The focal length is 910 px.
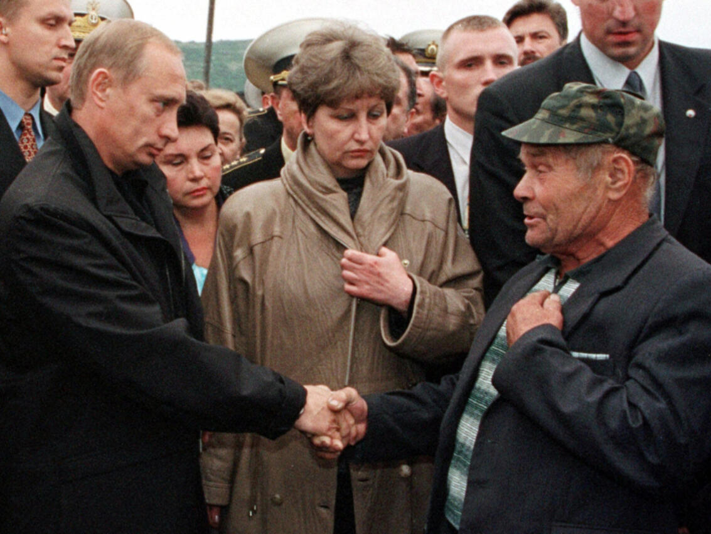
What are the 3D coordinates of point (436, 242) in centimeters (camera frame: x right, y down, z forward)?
(30, -9, 334)

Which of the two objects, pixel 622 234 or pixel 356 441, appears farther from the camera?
pixel 356 441

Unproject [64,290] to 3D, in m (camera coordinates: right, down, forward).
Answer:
(-0.84, 0.07, 2.63)

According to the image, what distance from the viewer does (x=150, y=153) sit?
117 inches

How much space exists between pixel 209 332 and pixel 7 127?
134cm

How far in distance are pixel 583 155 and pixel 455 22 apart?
272cm

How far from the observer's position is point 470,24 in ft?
16.0

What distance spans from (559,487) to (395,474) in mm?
1048

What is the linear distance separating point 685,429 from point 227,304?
168cm

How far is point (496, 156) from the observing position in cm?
325

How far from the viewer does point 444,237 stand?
132 inches

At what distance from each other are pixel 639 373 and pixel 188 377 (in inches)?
52.3

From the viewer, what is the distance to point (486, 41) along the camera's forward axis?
15.6 ft

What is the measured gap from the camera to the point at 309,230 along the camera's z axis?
10.8ft

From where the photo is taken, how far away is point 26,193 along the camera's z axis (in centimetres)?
265

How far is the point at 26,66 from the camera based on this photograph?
419 cm

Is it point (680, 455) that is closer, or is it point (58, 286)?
point (680, 455)

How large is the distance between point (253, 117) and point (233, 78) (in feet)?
21.0

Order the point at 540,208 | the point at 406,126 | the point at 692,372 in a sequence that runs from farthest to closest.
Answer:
the point at 406,126, the point at 540,208, the point at 692,372

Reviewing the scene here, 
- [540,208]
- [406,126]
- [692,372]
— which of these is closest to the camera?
[692,372]

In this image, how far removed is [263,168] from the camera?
4764mm

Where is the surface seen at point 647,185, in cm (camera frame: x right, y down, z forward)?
(80, -22, 250)
